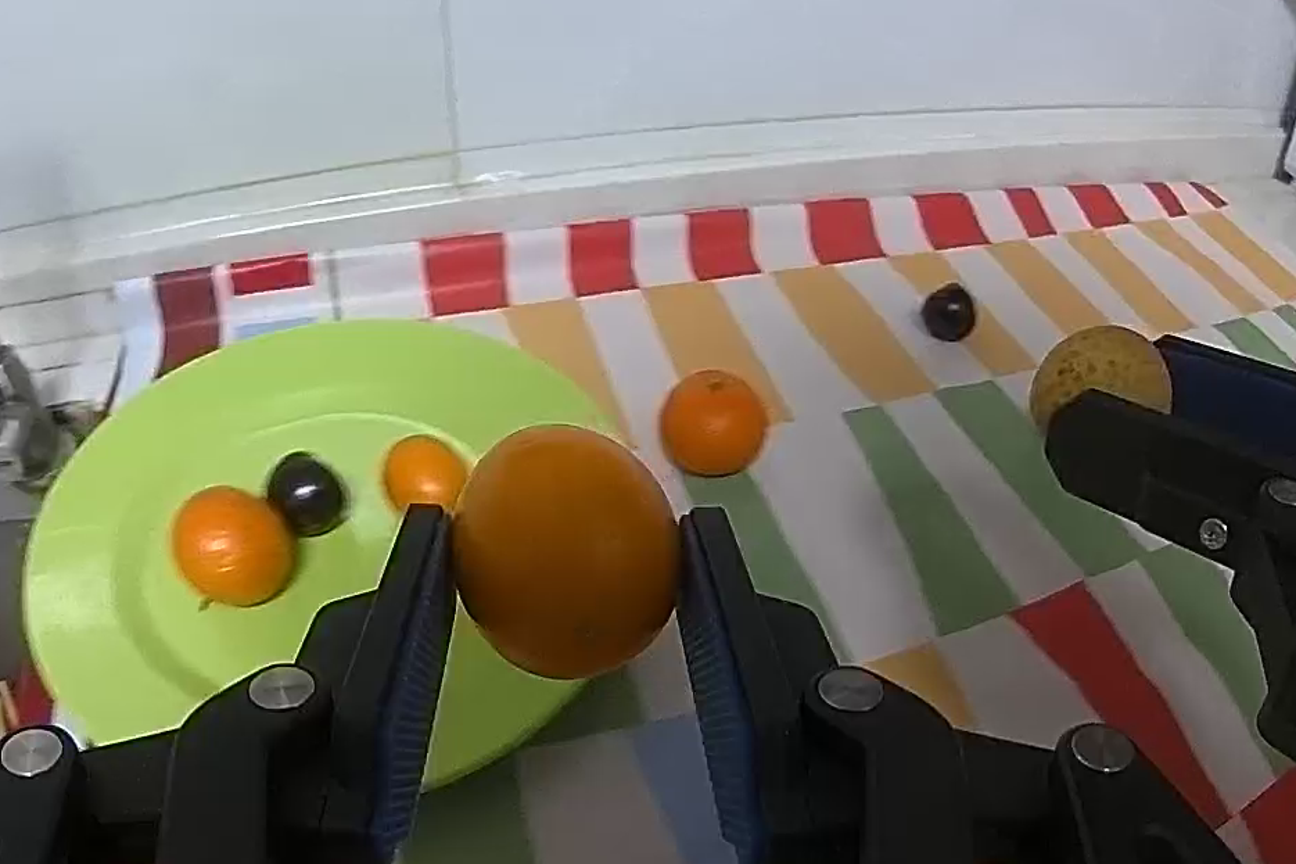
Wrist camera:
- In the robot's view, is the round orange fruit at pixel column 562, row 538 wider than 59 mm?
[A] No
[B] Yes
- [A] No
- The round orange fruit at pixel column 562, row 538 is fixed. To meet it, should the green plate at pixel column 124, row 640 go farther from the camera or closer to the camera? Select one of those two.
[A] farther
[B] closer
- [B] closer
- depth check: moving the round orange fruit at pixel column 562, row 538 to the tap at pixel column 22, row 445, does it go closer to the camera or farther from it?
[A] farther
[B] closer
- [A] farther
